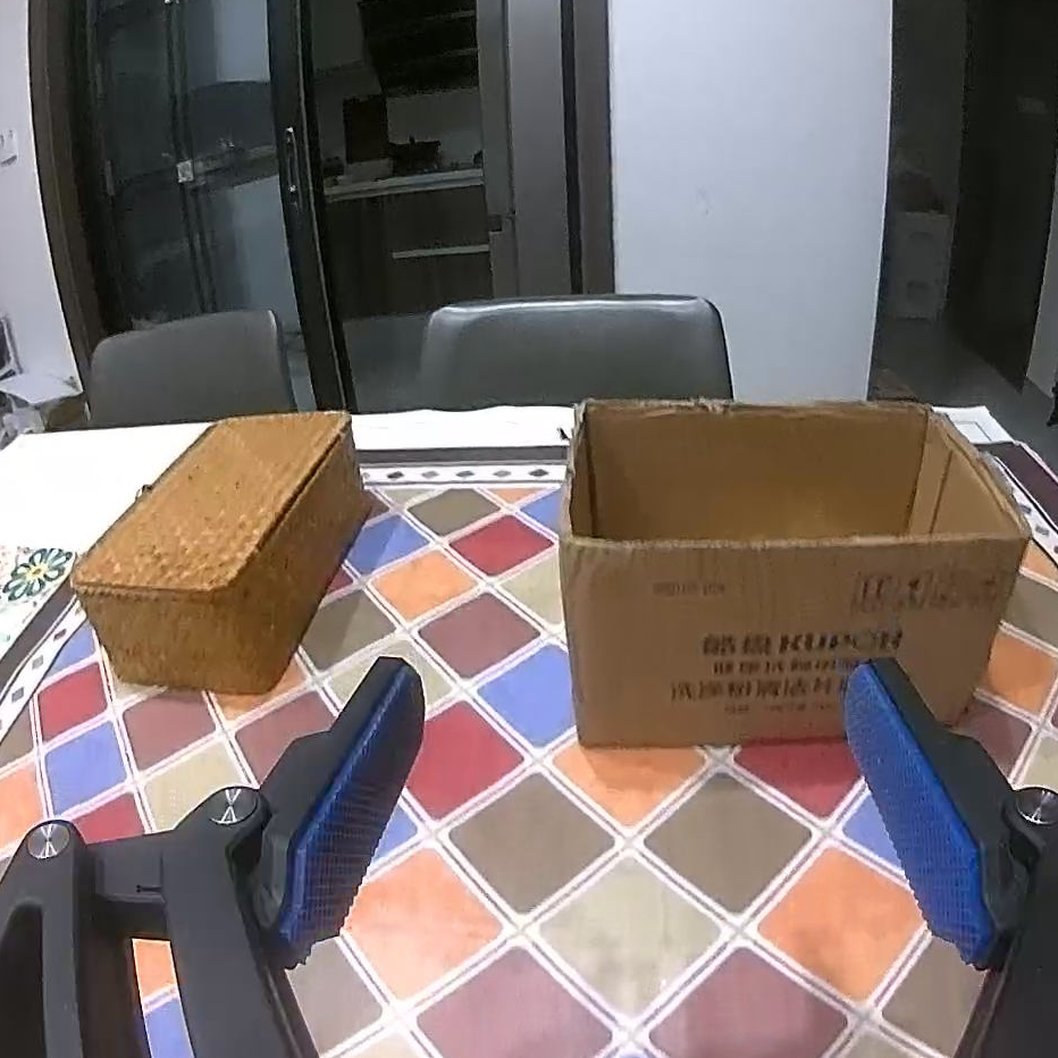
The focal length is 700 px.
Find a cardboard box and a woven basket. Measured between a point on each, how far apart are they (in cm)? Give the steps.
Cardboard box: at (740, 551), depth ≈ 30.4 cm
Woven basket: at (203, 586), depth ≈ 36.5 cm
Offset across the image ≈ 31.1 cm
Depth offset = 36.5 - 30.4 = 6.1 cm
Total distance = √(offset across the image² + depth offset²) = √(31.1² + 6.1²) = 31.7 cm
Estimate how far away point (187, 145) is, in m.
1.36
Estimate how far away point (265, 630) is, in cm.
41.1
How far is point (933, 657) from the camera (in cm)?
34.1
